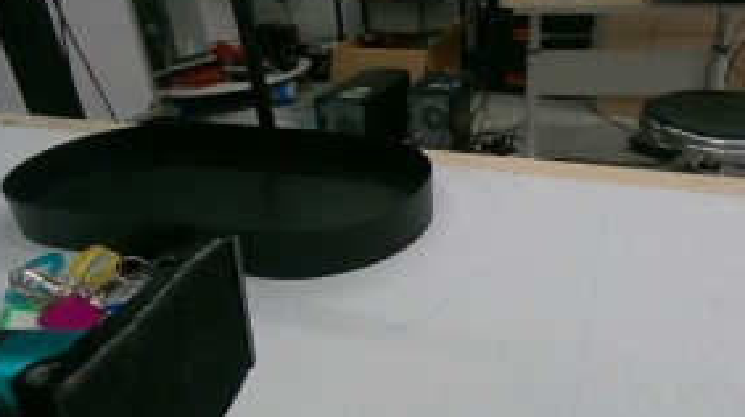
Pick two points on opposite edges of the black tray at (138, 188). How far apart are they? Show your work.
True size ≈ 29.2 cm
Edges: (3, 181), (433, 214)
Apparent size = sqrt((433 - 3)^2 + (214 - 181)^2) = 431 px
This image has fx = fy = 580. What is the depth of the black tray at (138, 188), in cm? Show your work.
Depth = focal length * true size / apparent size = 580 * 29.2 / 431 = 39.3 cm
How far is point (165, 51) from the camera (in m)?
2.877
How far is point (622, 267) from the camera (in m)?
0.326
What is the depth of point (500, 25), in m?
2.837
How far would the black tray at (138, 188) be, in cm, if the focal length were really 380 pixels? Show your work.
Depth = focal length * true size / apparent size = 380 * 29.2 / 431 = 25.7 cm
